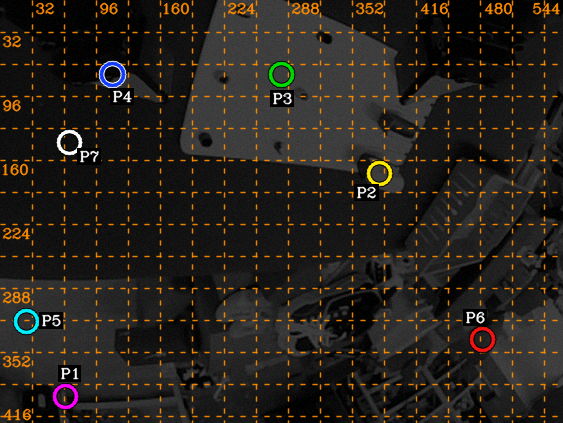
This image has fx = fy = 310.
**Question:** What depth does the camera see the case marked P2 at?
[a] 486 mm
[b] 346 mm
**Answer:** [b] 346 mm

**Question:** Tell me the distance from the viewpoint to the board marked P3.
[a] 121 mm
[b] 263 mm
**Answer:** [b] 263 mm

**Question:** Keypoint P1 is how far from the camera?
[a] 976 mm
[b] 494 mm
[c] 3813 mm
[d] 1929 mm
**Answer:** [d] 1929 mm

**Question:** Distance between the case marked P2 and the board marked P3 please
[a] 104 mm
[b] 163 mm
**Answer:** [b] 163 mm

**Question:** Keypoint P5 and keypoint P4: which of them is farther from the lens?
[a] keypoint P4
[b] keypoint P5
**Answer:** [b] keypoint P5

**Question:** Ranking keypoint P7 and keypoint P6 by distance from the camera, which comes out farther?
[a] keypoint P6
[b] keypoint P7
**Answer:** [a] keypoint P6

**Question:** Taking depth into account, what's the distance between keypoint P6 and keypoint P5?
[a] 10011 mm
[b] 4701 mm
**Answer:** [b] 4701 mm

